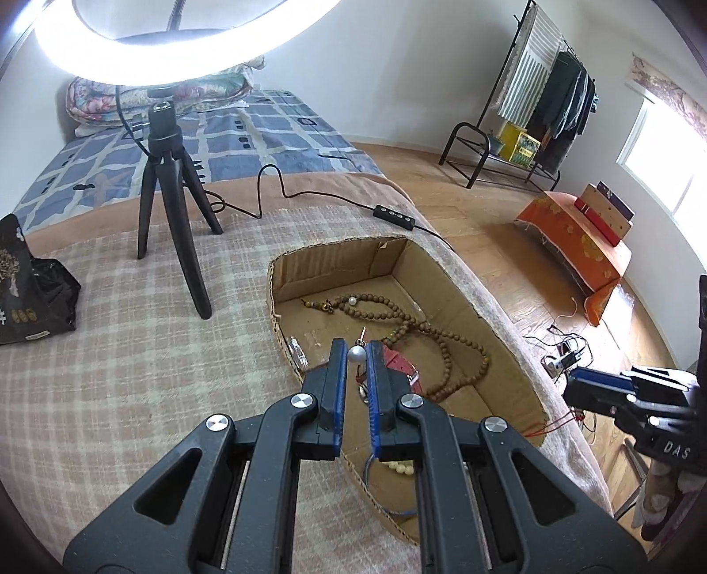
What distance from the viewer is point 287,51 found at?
101.0 cm

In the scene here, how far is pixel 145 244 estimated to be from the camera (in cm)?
25.5

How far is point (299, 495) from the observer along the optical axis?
0.15 m

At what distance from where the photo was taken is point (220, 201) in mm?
364

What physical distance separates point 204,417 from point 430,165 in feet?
6.08

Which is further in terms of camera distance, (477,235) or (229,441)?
(477,235)

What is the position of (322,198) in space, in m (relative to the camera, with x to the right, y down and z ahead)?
(-0.051, -0.131, 0.429)

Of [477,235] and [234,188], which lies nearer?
[234,188]

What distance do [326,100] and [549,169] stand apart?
6.275 ft

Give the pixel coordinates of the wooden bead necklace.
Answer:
(420, 327)

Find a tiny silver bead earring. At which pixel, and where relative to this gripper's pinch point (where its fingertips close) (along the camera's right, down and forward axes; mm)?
(356,353), offset (1, 3, 2)

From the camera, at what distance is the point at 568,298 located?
1061mm

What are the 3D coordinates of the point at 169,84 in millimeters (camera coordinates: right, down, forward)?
(-133, -139, 124)

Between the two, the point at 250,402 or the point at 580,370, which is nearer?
the point at 580,370

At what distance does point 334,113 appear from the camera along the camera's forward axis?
1.42 metres

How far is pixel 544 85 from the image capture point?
1231 mm

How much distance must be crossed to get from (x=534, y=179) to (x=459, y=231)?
2.23m

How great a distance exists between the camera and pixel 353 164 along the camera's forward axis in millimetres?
597

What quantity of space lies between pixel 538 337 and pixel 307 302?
935 millimetres
